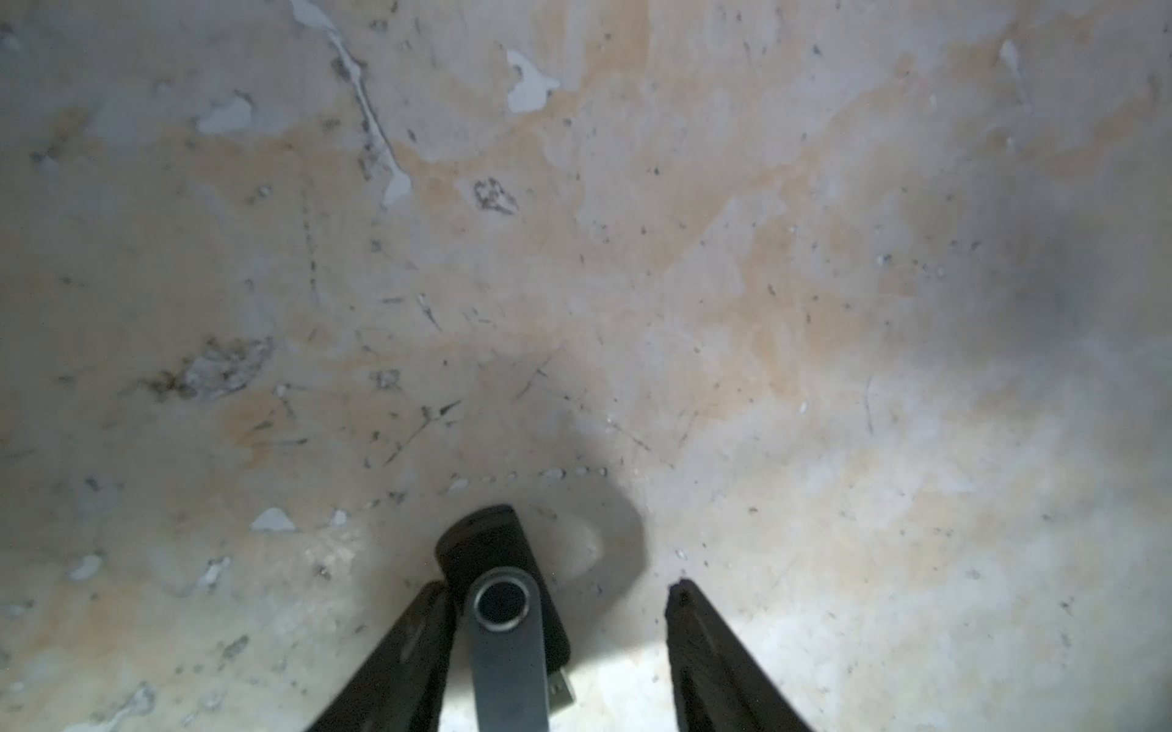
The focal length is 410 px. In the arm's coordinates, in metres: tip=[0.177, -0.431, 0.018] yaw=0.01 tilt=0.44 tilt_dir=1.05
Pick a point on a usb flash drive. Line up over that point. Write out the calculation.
Usb flash drive: at (488, 544)
Spot straight below the gripper: (565, 584)
Error right in the image: about -0.019 m
Error up in the image: about 0.015 m
Image right, in the arm's axes = (cos(yaw), sin(yaw)) = (cos(0.01), sin(0.01)) = (1.000, 0.010)
Image up, in the arm's axes = (-sin(yaw), cos(yaw)) = (-0.010, 1.000)
Move = error right * image right + error up * image up = -0.019 * (1.000, 0.010) + 0.015 * (-0.010, 1.000) = (-0.019, 0.015) m
Target = tip + move = (0.177, -0.431) + (-0.019, 0.015) = (0.158, -0.416) m
Distance to move = sqrt((-0.019)^2 + 0.015^2) = 0.024 m
Lined up before moving (within 0.02 m)? 0.024 >= 0.02, so no
